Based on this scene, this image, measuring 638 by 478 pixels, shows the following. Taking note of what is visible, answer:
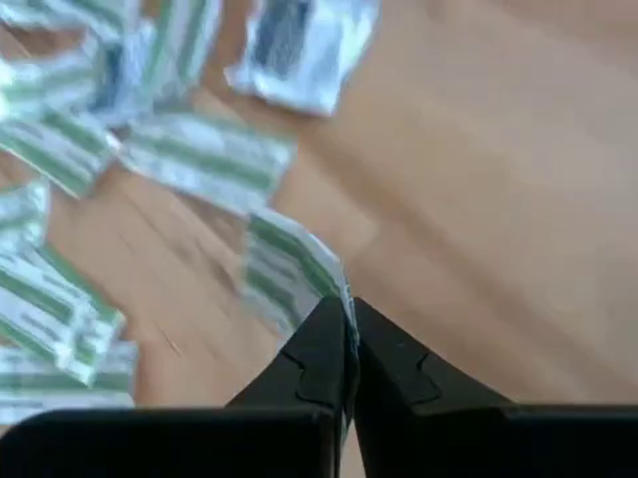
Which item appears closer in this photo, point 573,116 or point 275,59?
point 573,116

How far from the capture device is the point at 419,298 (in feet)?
0.48

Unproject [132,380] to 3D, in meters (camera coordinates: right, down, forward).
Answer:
(-0.076, 0.058, 0.171)

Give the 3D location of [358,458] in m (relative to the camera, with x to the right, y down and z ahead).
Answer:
(0.013, 0.072, 0.140)

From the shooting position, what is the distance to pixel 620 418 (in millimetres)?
36

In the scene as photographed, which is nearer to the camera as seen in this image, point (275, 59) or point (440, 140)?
point (440, 140)

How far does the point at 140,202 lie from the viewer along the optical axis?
188mm

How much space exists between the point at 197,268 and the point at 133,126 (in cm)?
7.7

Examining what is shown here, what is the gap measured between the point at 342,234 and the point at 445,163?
0.04 meters

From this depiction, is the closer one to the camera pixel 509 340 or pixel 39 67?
pixel 509 340

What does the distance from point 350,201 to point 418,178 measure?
0.083 feet

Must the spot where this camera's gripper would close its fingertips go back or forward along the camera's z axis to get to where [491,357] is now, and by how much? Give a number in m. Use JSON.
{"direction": "forward", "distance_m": 0.026}

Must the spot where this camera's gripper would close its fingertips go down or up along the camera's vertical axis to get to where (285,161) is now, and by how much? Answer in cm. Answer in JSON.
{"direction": "up", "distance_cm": 4.9}

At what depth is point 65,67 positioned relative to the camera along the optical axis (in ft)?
0.71

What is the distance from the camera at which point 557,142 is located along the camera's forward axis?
5.56 inches

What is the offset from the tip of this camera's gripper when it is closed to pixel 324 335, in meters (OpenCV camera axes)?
(-0.006, 0.000, -0.028)

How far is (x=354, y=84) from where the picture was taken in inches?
6.57

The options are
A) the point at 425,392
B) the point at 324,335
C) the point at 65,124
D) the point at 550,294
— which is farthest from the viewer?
the point at 65,124

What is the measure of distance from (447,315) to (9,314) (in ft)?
0.64

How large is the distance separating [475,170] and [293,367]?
0.11m

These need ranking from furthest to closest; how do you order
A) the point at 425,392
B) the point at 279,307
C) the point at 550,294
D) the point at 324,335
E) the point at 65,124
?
1. the point at 65,124
2. the point at 279,307
3. the point at 550,294
4. the point at 324,335
5. the point at 425,392

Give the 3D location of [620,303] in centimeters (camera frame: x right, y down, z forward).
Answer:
(8.8, 1.9, 12.8)

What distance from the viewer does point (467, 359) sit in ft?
0.45

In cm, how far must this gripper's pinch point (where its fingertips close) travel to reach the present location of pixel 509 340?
5.9

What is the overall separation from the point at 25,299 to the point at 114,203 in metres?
0.06

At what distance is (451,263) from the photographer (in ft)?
0.47

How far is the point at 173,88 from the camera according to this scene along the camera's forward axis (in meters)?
0.19
